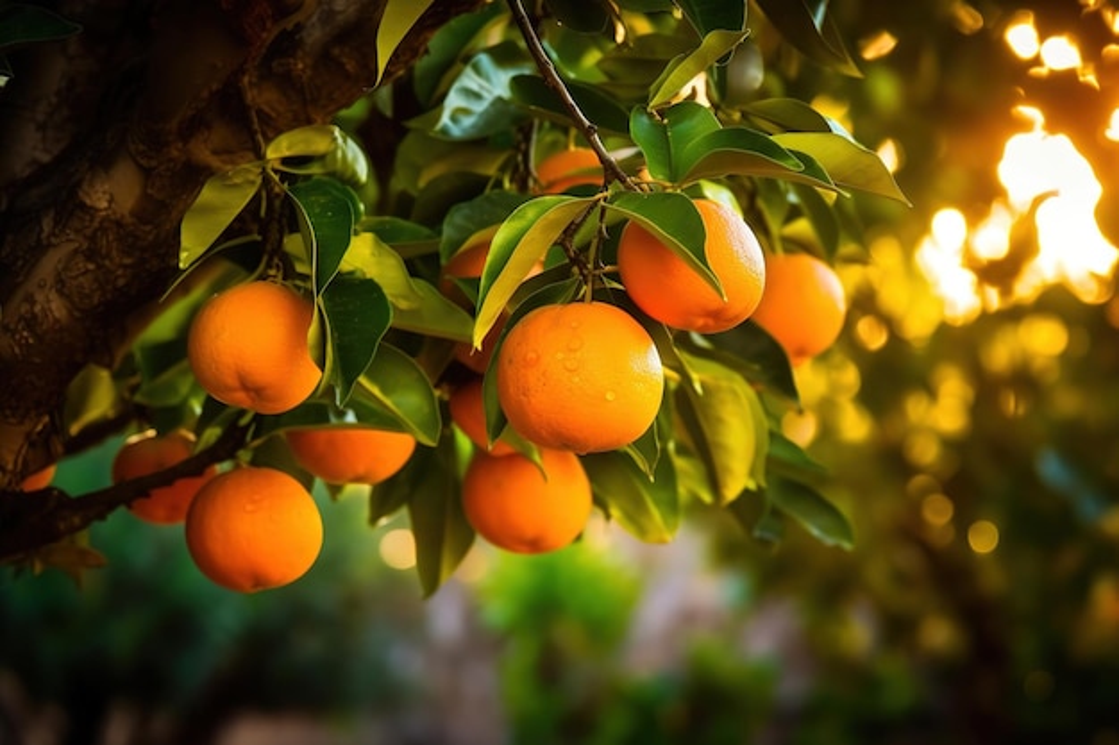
depth of pixel (x=408, y=299):
79.3 centimetres.
depth of the ripe orange at (x=580, y=377):
69.4 centimetres.
depth of pixel (x=199, y=124):
77.4 centimetres.
depth of pixel (x=33, y=368):
82.5 centimetres.
depth of pixel (x=267, y=359):
73.4 centimetres.
pixel (x=199, y=124) to the ripe orange at (x=580, y=377) dist:
21.8 centimetres.
direct distance pixel (x=33, y=368)–pixel (x=267, y=359):
15.6 centimetres.
